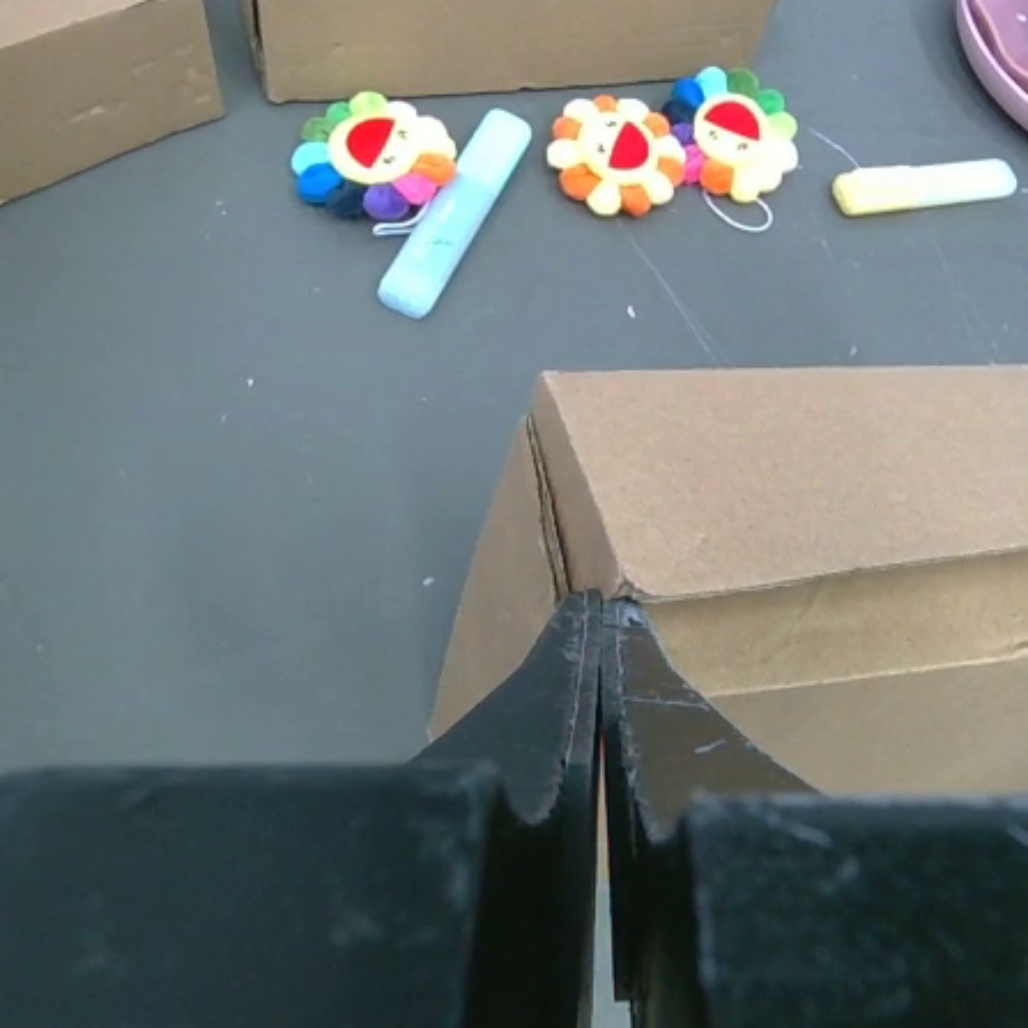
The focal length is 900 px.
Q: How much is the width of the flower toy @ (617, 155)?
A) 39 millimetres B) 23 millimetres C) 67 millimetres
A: C
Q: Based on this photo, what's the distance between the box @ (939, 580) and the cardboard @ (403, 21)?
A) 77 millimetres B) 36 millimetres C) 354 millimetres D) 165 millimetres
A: C
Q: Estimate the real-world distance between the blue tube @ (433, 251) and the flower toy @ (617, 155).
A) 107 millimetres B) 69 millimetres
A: A
